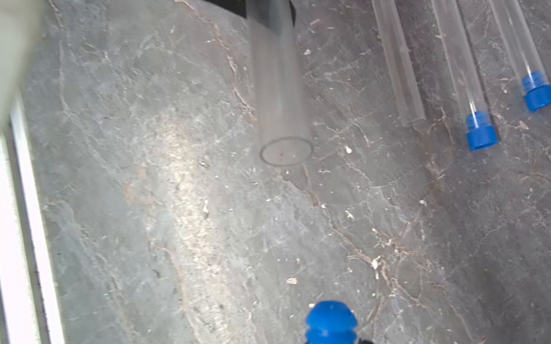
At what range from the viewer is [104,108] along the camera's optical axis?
272mm

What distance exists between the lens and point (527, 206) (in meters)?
0.200

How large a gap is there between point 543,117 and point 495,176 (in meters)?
0.048

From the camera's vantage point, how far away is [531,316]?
191mm

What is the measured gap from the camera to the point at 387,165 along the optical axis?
0.728ft

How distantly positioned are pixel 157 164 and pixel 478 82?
221mm

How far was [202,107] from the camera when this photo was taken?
255 mm

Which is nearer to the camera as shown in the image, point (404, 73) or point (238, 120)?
point (404, 73)

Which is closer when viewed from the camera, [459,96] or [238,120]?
[459,96]

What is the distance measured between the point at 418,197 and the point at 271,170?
9.9cm

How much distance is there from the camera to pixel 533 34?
8.41 inches

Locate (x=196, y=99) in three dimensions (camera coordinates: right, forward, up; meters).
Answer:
(-0.054, 0.257, 0.048)

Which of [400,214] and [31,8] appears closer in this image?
[31,8]

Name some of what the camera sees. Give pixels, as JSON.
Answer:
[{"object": "slender clear plastic test tube", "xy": [279, 93]}]

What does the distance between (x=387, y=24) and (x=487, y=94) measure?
0.079m

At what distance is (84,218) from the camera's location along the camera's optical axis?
0.263 m

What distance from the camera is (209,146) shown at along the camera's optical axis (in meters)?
0.250

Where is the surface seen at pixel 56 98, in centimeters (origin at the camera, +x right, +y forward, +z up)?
(-15.9, 28.1, 5.1)
